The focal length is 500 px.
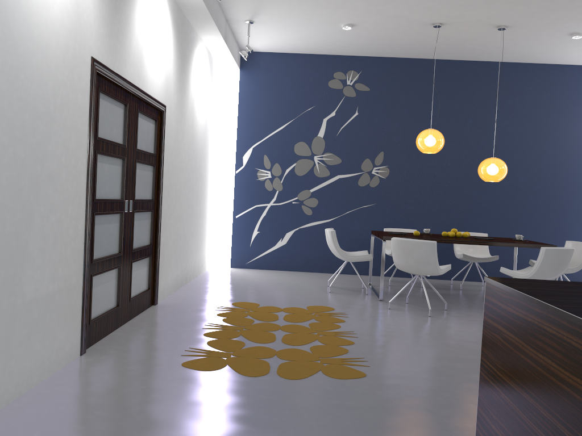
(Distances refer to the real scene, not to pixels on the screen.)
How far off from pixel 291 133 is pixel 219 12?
7.82 ft

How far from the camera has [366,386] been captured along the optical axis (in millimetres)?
3198

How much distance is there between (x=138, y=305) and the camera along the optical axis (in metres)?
4.74

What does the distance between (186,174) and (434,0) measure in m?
3.53

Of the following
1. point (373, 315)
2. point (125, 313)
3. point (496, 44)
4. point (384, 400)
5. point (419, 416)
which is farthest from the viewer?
point (496, 44)

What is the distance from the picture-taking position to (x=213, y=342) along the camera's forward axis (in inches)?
156

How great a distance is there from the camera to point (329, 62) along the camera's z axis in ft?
26.4

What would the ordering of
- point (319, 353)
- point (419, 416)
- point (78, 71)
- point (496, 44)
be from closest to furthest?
point (419, 416) < point (78, 71) < point (319, 353) < point (496, 44)

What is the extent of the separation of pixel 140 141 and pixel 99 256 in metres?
1.26

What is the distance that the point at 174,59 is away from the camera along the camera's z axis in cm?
543

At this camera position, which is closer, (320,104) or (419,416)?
(419,416)

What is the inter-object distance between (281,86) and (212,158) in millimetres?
1620

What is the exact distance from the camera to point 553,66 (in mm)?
7902

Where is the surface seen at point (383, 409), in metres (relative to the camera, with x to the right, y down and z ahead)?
(0.53, 1.08, 2.85)

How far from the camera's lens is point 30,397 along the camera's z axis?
2770mm

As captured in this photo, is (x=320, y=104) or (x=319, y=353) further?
(x=320, y=104)

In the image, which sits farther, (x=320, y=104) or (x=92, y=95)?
(x=320, y=104)

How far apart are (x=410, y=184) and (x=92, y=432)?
652 centimetres

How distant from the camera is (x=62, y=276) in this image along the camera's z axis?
3185mm

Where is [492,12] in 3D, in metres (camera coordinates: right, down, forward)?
(2.39, -2.44, 5.98)

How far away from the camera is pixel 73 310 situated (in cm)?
336

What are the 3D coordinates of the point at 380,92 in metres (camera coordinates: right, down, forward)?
(1.42, -1.99, 8.02)

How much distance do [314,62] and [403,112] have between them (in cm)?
162
